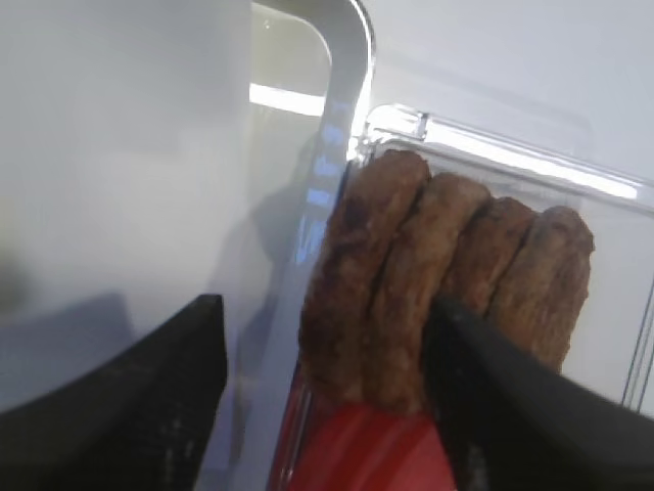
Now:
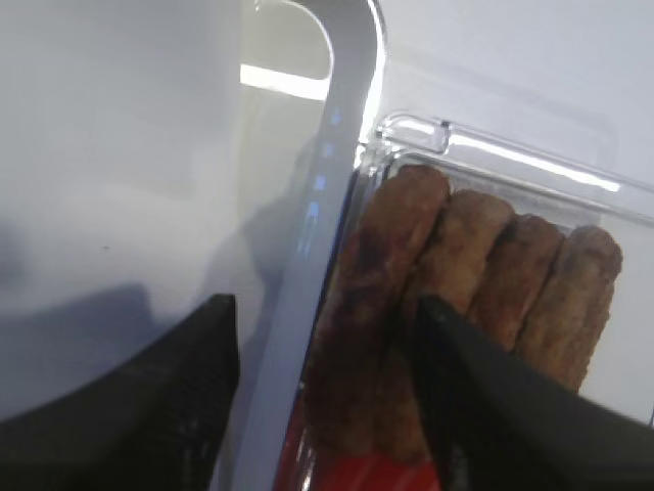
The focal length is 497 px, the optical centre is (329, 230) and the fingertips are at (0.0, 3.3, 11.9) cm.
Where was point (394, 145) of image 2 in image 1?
[380, 134]
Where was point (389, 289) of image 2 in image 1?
[371, 246]
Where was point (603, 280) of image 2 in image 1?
[569, 250]
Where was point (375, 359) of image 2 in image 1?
[363, 312]
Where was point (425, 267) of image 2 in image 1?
[405, 234]
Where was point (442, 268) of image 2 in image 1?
[420, 234]
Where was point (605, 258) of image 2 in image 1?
[570, 231]
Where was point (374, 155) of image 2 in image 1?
[364, 145]
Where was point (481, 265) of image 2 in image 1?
[455, 233]
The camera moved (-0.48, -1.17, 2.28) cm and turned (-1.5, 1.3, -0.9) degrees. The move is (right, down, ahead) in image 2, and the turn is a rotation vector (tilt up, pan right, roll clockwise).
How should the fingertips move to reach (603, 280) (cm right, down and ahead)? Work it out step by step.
Match in image 1: (569, 250)
Lens distortion: small
Corrected for the turn = (569, 250) rotated by (1.5, -1.3, 0.9) degrees = (555, 240)
Disparity in x = 555 − 603 = -48 px
Pixels from centre = 555 − 329 = 226 px
Depth = (focal length × move right − pixels from centre × move ahead) ÷ disparity = (497 × (-0.48) − 226 × 2.28) ÷ (-48) = (-238.56 − 515.28) ÷ (-48) = -753.84 ÷ (-48) = 15.7 cm
Right of the camera ≈ 8.5 cm
Down from the camera ≈ 1.6 cm
Offset = (right, down, depth) − fingertips = (8.5, 1.6, 15.7) − (0.0, 3.3, 11.9) = (8.5, -1.7, 3.8) cm
Between the fingers? no
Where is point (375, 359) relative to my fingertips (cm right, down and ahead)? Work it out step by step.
Match in image 1: (363, 312)
Lens distortion: small
Corrected for the turn = (363, 312) rotated by (1.5, -1.3, 0.9) degrees = (350, 299)
Disparity in y = 299 − 359 = -60 px
Pixels from centre = 299 − 230 = 69 px
Depth = (focal length × move down − pixels from centre × move ahead) ÷ disparity = (497 × (-1.17) − 69 × 2.28) ÷ (-60) = (-581.49 − 157.32) ÷ (-60) = -738.81 ÷ (-60) = 12.3 cm
Right of the camera = (x − centre x) × depth ÷ focal length = (375 − 329) × 12.3 ÷ 497 = 1.1 cm
Down from the camera = (y − centre y) × depth ÷ focal length = (359 − 230) × 12.3 ÷ 497 = 3.2 cm
Offset = (right, down, depth) − fingertips = (1.1, 3.2, 12.3) − (0.0, 3.3, 11.9) = (1.1, -0.1, 0.4) cm
Between the fingers? yes
